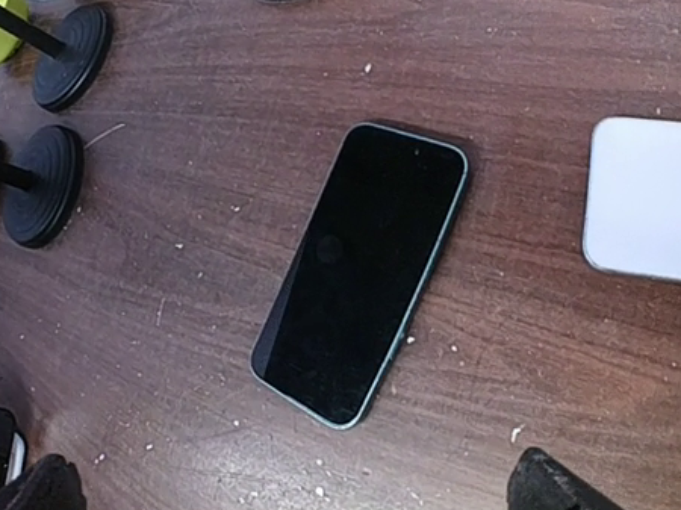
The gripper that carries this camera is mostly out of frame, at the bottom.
left or right of the gripper, the white phone near <675, 186>? Answer: Right.
How far do you have to raise or lower the gripper, in its own frame, to point straight at the white phone near <675, 186>? Measure in metres. No need to be exact. Answer: Up 0.03 m.
How far must you still advance to be level with the white phone near <675, 186>? Measure in metres. No need to be exact. Answer: Approximately 0.10 m.
